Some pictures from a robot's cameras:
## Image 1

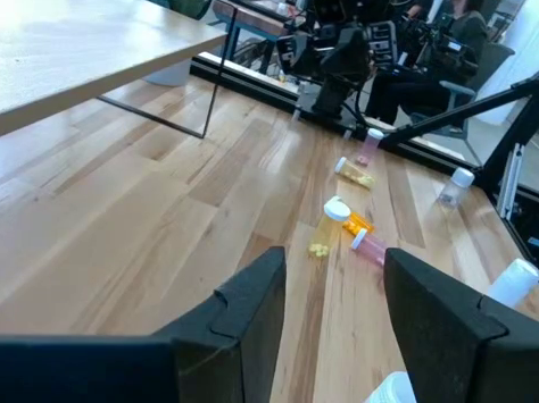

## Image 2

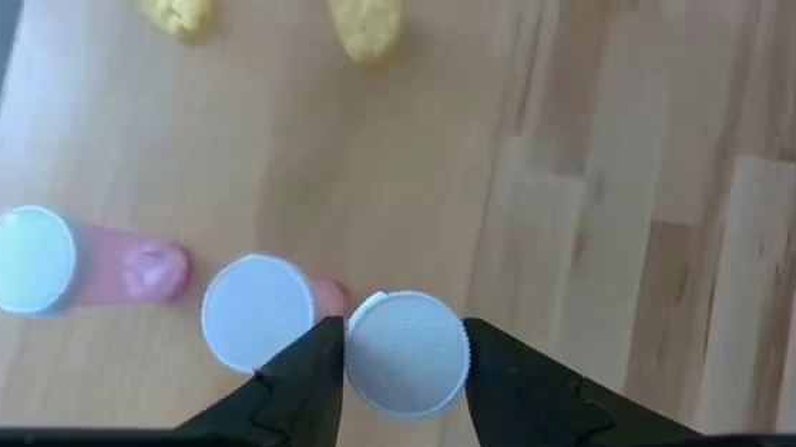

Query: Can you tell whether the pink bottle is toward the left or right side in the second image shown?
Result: Left
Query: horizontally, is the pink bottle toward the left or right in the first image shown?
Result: Right
